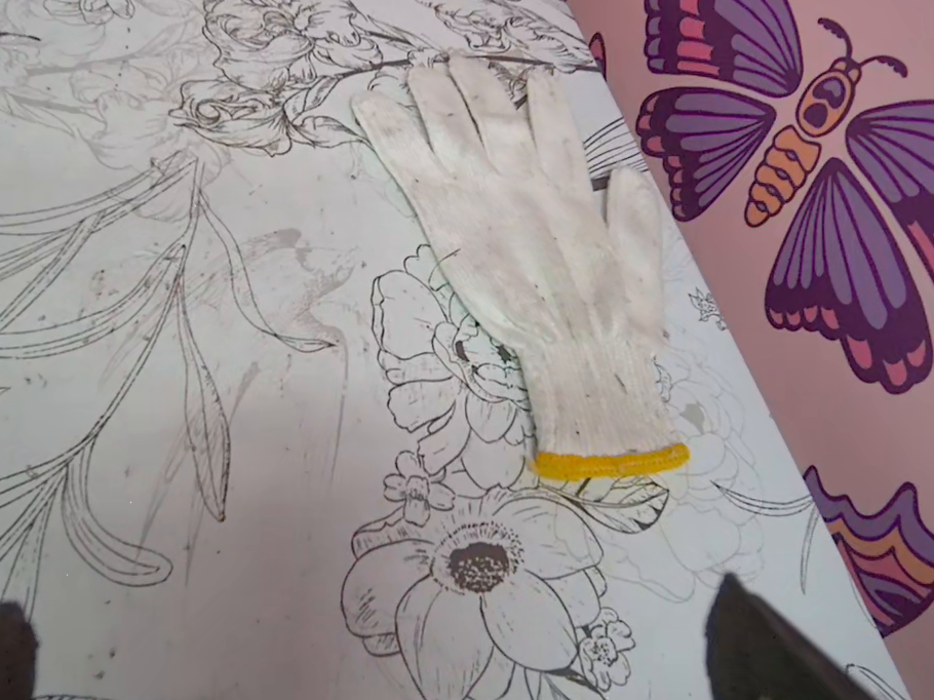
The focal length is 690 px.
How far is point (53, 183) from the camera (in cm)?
25.6
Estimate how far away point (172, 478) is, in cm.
21.7
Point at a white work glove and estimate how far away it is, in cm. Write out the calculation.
Pixel: (558, 275)
Opposite edges: (455, 56), (667, 470)
Size in pixels = √((667 − 455)² + (470 − 56)²) = 465 px
Physical size ≈ 21.7 cm
Distance = focal length × physical size ÷ size in pixels = 690 × 21.7 ÷ 465 = 32.2 cm
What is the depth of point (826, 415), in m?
0.345
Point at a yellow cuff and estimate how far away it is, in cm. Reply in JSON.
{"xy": [558, 468], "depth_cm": 25.8}
